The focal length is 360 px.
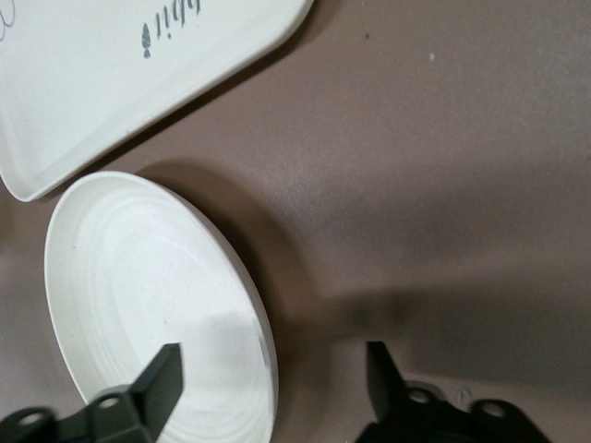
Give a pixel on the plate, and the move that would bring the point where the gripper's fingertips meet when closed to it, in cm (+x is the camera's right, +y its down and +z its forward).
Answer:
(139,287), offset (-9.2, -1.8, 6.8)

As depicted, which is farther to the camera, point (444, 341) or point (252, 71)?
point (252, 71)

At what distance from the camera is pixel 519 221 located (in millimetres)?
123

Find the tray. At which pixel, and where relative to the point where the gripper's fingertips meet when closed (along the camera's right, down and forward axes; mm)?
(121, 75), offset (-93, -146, 44)

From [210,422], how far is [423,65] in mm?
224

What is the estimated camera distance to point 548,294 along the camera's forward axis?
0.400 feet

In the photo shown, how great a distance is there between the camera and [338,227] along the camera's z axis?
0.521 feet

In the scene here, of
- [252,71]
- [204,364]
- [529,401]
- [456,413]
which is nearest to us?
[456,413]

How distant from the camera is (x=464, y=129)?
0.126 meters

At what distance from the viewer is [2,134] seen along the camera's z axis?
29.7cm

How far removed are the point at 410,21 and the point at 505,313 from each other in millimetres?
112

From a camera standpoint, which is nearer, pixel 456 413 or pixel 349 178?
pixel 456 413

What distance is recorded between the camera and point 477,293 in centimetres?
13.4

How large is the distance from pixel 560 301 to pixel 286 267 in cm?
11.1

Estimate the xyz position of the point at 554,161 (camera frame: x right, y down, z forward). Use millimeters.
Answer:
(83, -20, 115)

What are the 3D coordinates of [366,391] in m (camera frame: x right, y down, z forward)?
(0.032, 0.079, 0.167)

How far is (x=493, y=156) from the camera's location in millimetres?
123

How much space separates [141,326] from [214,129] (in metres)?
0.144

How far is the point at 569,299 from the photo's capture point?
4.70 inches
